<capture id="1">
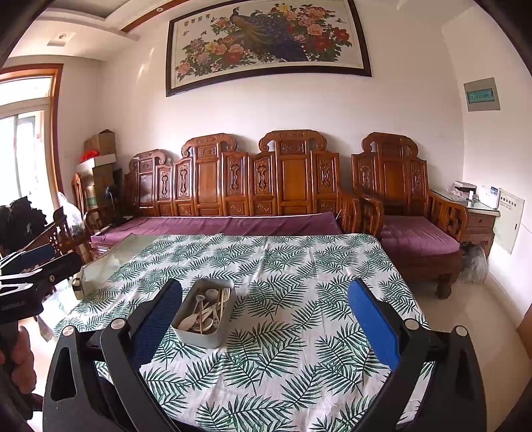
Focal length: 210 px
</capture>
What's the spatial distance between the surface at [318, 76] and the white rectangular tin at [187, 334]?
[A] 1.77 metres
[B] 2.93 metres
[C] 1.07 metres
[A] 1.77 metres
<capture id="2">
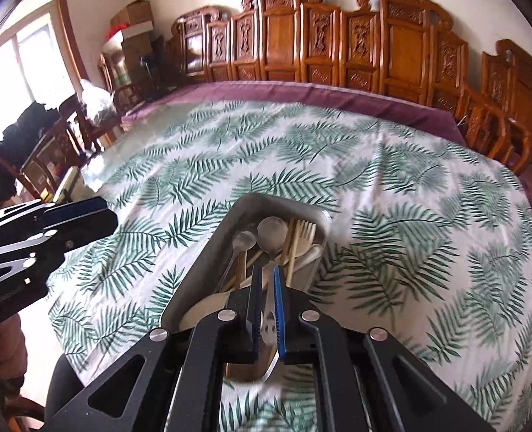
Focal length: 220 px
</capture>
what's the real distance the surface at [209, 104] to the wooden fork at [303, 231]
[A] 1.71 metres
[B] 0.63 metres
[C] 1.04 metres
[B] 0.63 metres
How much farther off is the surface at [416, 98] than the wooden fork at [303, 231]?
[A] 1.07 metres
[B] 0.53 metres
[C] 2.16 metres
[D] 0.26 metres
[B] 0.53 metres
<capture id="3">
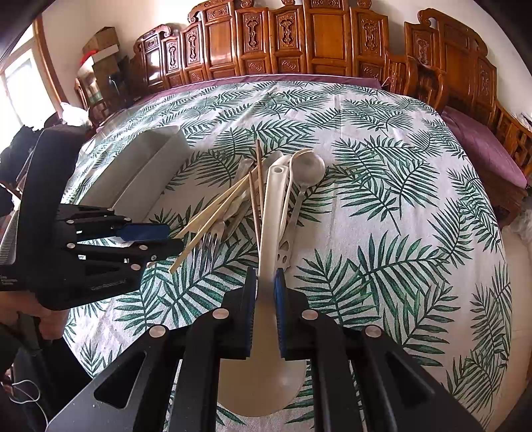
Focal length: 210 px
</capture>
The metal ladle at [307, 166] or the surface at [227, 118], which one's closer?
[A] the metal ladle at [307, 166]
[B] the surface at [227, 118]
[A] the metal ladle at [307, 166]
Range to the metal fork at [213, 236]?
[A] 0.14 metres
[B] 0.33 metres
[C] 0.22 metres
[C] 0.22 metres
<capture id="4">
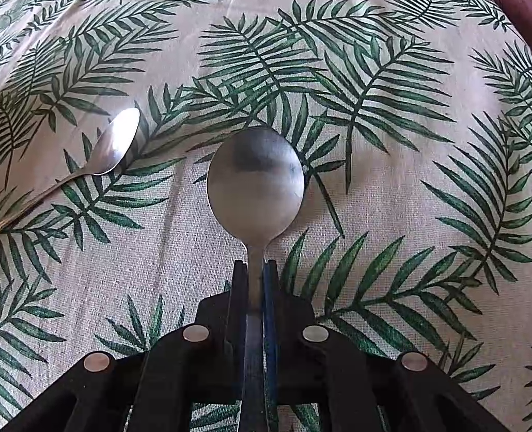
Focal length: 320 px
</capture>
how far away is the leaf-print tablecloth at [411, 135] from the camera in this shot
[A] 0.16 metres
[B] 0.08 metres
[A] 0.16 metres
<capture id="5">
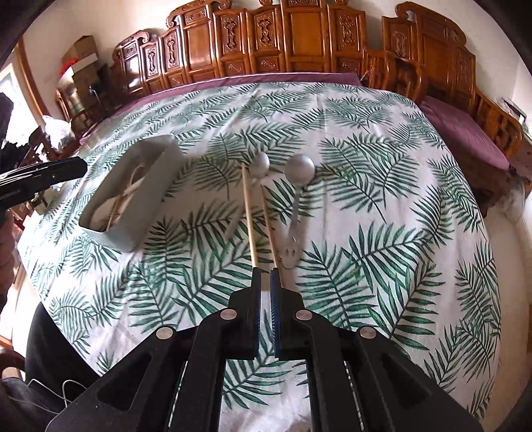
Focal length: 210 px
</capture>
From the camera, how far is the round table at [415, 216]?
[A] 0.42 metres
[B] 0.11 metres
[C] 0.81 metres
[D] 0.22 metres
[D] 0.22 metres
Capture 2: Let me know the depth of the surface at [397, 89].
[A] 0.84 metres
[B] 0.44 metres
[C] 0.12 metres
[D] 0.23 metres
[A] 0.84 metres
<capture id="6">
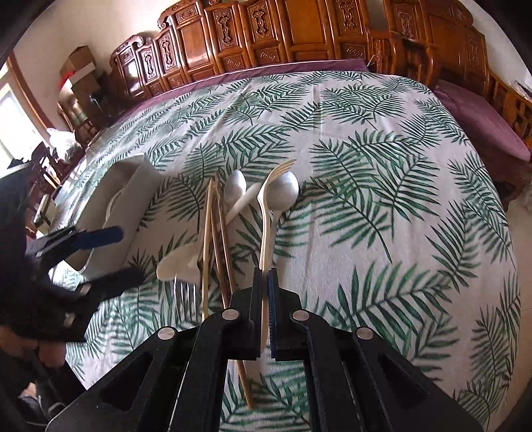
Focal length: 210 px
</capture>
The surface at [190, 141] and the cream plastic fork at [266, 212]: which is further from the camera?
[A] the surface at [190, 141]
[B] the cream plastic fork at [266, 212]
[A] the surface at [190, 141]
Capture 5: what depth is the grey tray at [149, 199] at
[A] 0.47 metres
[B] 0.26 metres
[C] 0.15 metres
[B] 0.26 metres
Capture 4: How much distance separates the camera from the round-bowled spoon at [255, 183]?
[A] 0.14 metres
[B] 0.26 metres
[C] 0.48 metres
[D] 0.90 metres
[A] 0.14 metres
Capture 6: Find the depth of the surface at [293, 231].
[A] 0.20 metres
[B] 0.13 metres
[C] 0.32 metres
[A] 0.20 metres
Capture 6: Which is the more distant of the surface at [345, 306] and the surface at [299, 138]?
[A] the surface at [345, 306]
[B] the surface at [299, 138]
[B] the surface at [299, 138]
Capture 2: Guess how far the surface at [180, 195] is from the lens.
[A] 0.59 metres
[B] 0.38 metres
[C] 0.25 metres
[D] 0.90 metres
[B] 0.38 metres
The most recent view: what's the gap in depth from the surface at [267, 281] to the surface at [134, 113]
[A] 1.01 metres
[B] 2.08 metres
[A] 1.01 metres
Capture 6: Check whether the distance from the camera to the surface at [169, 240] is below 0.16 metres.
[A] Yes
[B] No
[B] No
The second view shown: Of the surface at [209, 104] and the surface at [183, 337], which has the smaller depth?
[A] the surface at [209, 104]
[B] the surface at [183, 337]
[B] the surface at [183, 337]
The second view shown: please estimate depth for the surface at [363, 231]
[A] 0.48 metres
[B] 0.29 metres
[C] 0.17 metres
[B] 0.29 metres
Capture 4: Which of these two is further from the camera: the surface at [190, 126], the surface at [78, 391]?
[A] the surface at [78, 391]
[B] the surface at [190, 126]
[B] the surface at [190, 126]
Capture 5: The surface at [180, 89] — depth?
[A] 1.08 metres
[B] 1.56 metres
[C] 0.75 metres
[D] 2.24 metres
[A] 1.08 metres
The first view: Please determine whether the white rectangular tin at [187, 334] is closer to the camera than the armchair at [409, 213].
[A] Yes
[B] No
[A] Yes
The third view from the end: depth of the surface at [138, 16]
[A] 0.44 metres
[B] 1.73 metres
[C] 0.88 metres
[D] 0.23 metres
[D] 0.23 metres
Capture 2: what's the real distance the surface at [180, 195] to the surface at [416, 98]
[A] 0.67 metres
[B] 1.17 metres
[B] 1.17 metres
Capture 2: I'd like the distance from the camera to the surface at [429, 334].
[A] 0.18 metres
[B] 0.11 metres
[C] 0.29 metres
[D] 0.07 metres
[A] 0.18 metres
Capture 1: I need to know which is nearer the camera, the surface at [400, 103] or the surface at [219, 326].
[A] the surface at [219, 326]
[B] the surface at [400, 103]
[A] the surface at [219, 326]
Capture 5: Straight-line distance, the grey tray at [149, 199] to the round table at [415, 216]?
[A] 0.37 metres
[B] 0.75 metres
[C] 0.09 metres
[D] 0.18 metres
[A] 0.37 metres
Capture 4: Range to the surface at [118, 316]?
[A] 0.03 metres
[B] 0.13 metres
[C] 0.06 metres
[B] 0.13 metres
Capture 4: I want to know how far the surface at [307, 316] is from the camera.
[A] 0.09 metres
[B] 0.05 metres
[A] 0.09 metres
